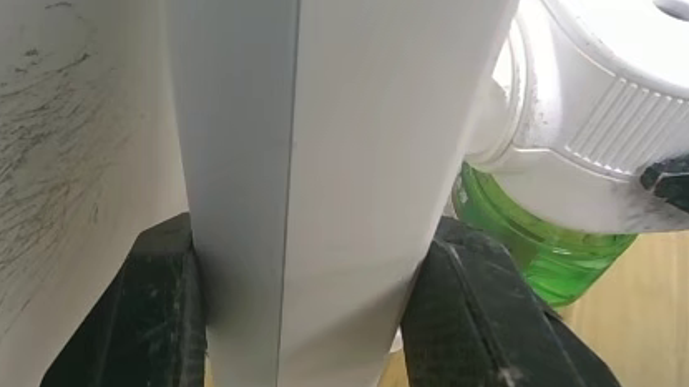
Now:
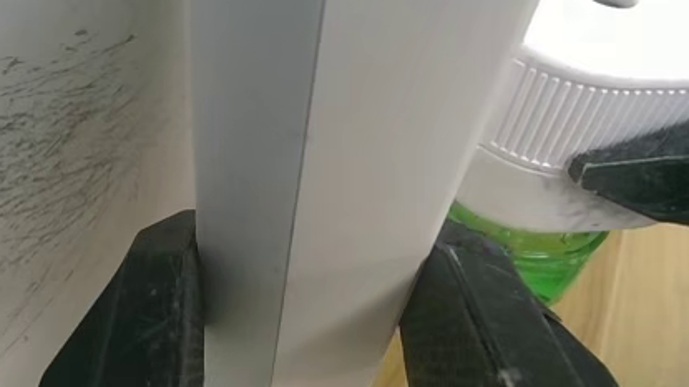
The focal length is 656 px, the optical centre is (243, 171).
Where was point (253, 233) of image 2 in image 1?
moved
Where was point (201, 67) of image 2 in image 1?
moved
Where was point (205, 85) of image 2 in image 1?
moved
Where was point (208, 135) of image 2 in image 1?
moved
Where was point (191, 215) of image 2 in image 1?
on the gripper
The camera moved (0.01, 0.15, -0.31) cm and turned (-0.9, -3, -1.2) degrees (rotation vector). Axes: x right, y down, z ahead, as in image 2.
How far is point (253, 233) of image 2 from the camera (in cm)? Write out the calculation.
In image 1: it moved, so can't triangulate
Depth ≈ 7.3 cm
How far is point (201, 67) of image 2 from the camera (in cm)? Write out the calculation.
In image 1: it moved, so can't triangulate
Depth ≈ 6.2 cm
